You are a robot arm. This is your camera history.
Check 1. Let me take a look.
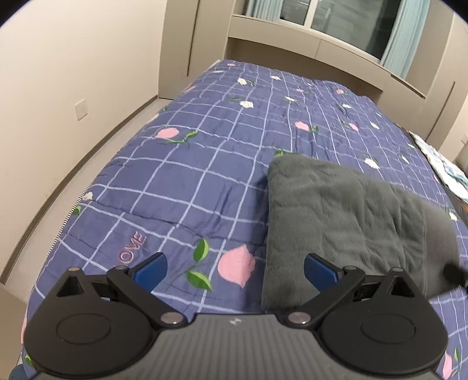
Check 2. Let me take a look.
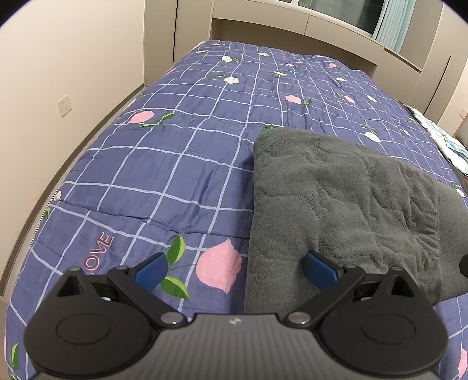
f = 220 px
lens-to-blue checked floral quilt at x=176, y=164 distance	261 mm
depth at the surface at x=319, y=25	1084 mm
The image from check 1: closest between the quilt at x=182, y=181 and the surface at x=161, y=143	The quilt at x=182, y=181
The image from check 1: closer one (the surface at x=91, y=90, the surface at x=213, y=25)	The surface at x=91, y=90
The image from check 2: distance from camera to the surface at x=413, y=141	490 mm
